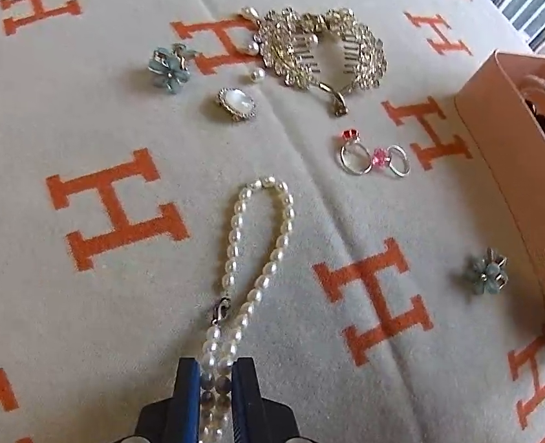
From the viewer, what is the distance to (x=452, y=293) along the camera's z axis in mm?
178

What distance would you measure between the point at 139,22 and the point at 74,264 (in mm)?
138

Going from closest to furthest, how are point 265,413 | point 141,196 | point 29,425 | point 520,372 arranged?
1. point 265,413
2. point 29,425
3. point 141,196
4. point 520,372

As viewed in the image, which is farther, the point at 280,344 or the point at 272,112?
the point at 272,112

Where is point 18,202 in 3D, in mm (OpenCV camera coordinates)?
(-103, -11, 139)

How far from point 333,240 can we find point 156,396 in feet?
0.314

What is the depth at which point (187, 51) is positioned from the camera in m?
0.173

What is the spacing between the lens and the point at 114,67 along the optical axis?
0.573ft

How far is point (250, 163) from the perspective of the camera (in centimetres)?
17.2

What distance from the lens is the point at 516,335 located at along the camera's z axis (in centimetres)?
18.2

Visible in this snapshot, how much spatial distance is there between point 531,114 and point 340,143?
11.4 cm

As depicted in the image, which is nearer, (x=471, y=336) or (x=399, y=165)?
(x=471, y=336)

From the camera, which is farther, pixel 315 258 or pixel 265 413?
pixel 315 258

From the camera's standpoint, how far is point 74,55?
172 mm

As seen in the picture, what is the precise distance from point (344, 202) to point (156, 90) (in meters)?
0.101

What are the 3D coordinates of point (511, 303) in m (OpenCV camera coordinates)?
(0.134, 0.040, 0.188)

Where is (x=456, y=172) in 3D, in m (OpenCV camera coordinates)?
(0.104, -0.030, 0.208)

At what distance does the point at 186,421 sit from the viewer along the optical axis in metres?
0.083

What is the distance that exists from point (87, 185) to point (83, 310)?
52 millimetres

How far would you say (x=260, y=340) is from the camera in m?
0.145

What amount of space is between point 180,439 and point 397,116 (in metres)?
0.193

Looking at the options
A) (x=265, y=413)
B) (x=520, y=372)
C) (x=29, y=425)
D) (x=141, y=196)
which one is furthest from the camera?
(x=520, y=372)

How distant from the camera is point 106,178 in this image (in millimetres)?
153
